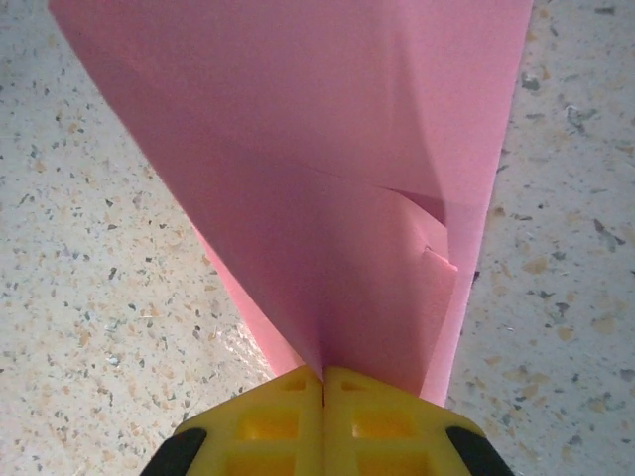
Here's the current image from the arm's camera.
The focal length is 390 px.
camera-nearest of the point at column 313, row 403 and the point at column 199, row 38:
The point at column 313, row 403.
